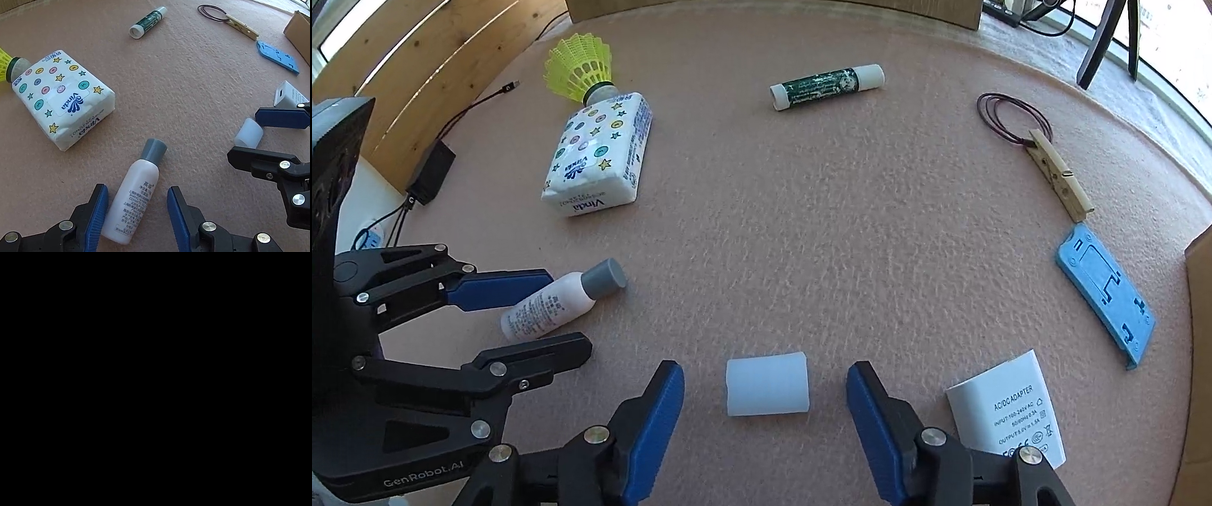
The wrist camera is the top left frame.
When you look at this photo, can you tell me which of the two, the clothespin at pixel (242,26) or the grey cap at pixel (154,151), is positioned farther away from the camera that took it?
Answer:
the clothespin
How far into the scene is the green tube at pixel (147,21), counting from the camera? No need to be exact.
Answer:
19 centimeters
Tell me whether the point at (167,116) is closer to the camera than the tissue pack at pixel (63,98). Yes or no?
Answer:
no
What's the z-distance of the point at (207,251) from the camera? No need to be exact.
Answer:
6 centimeters
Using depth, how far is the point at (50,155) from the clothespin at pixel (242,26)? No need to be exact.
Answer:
30 centimeters
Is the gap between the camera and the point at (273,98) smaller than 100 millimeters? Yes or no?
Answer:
no
